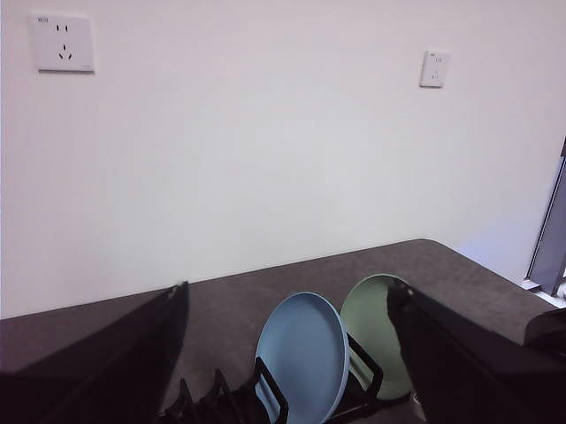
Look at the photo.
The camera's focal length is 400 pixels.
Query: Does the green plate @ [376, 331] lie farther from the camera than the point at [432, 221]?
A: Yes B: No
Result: B
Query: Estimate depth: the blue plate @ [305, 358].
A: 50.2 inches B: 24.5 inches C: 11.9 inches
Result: B
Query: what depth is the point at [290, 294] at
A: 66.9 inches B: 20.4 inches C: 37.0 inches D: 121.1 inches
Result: C
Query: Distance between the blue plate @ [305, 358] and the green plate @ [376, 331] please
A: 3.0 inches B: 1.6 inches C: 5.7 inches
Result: C
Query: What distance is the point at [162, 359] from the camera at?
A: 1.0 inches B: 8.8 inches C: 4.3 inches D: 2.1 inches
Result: C
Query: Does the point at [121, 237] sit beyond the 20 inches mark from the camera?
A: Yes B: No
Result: A
